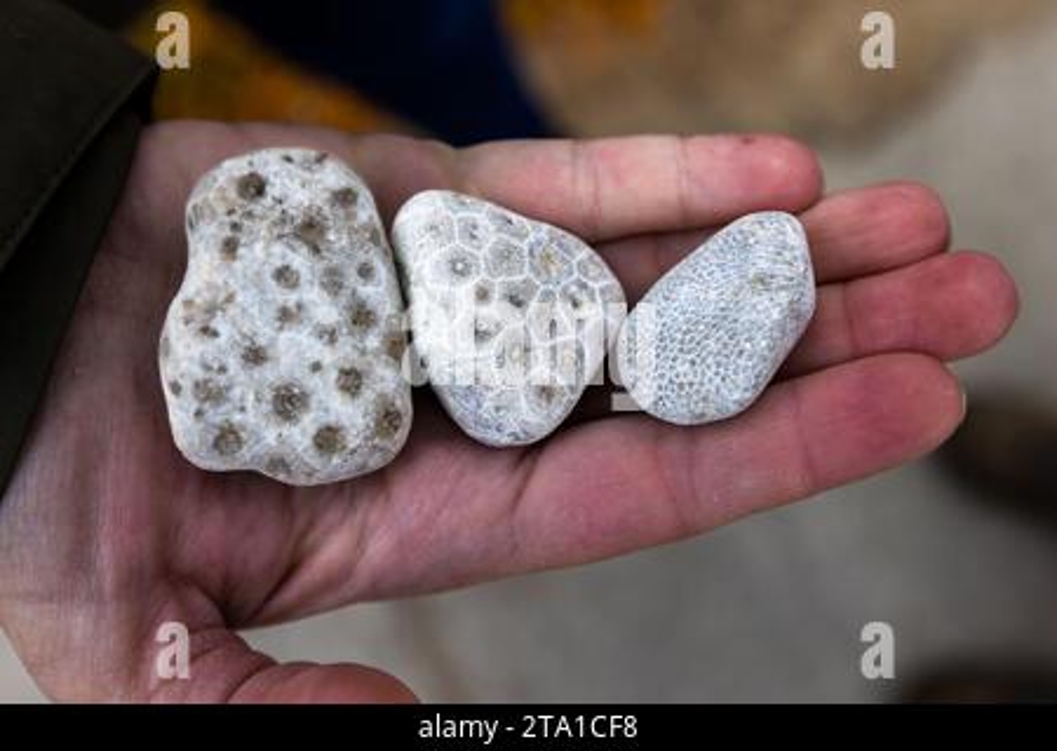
Please compute the straight-line distance between the large gray petoskey stone at x=285, y=325 and pixel x=647, y=435. [mm] 69mm
How far off is pixel x=647, y=435 from whoever took this picture? [mm] 348mm
If I'm looking through this camera, how far away is pixel x=428, y=533? [mm] 345mm
Pixel x=50, y=540 to pixel x=428, y=533, how far? [mm] 67mm
